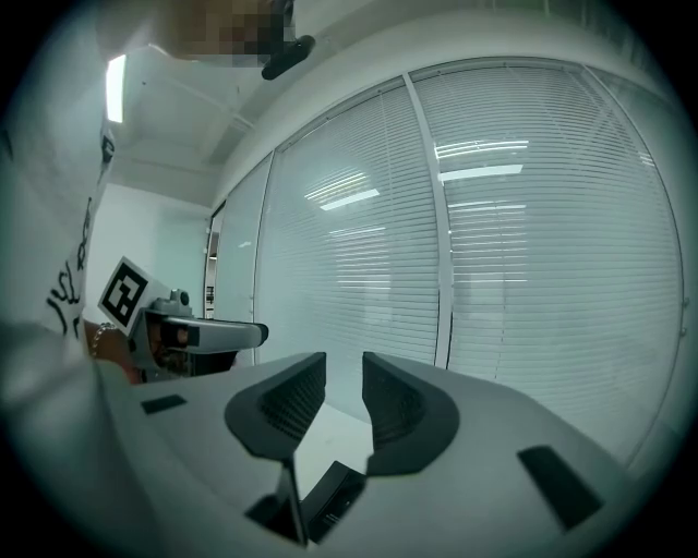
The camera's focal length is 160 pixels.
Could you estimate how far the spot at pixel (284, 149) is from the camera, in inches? approx. 41.3 in
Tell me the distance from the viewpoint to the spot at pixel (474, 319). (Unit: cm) approx. 37.7 cm
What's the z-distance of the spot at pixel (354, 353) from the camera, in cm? approx. 57.0 cm
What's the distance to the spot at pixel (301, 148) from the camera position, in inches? approx. 35.6 in
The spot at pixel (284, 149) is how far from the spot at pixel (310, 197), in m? approx. 0.705 m
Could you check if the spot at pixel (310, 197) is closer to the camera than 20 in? no
